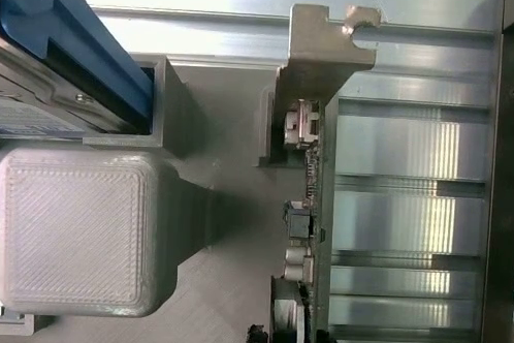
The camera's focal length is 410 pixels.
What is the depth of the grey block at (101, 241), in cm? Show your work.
Physical size ≈ 2.8 cm
Opposite edges: (98, 315), (105, 150)
Size in the image = √((105 − 98)² + (315 − 150)²) = 165 px
Distance = focal length × physical size ÷ size in the image = 410 × 2.8 ÷ 165 = 7.0 cm
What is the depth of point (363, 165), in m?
0.217
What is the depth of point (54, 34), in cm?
9.2
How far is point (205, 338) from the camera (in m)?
0.211
